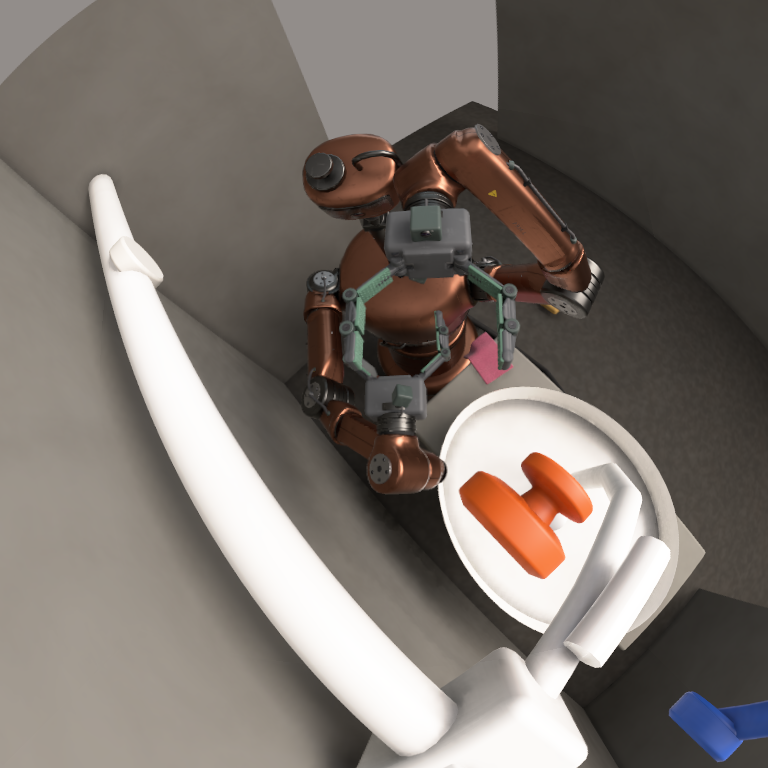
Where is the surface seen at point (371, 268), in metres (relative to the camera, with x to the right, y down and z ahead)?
(-0.034, -0.316, 0.956)

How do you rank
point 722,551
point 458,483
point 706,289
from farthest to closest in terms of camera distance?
1. point 706,289
2. point 722,551
3. point 458,483

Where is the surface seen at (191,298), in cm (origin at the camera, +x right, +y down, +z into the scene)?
(-72.3, -32.1, 120.1)

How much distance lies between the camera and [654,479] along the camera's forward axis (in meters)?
0.835

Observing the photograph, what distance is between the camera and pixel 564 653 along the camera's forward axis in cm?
26.6

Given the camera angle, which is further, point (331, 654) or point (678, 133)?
point (678, 133)

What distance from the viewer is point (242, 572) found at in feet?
0.890

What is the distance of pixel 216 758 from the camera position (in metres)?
0.158

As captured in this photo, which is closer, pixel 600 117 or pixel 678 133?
pixel 678 133

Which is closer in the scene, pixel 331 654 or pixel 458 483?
pixel 331 654

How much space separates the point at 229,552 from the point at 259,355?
1558 millimetres

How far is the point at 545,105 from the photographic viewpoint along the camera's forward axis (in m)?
1.786

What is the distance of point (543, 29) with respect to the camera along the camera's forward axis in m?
1.261

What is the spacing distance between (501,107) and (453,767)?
3.204 meters

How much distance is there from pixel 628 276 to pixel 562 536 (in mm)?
1775

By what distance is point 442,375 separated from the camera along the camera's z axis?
1686mm

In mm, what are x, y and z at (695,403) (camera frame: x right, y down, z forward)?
(1794, 112, 1538)

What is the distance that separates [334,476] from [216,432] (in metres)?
1.093

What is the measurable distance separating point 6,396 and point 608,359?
2232 mm

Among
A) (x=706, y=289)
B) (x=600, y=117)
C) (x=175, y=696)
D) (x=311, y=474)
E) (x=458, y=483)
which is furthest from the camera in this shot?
(x=706, y=289)

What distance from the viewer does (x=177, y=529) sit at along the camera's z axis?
0.389 m

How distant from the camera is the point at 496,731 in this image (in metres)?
0.178

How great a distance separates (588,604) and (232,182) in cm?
133.9
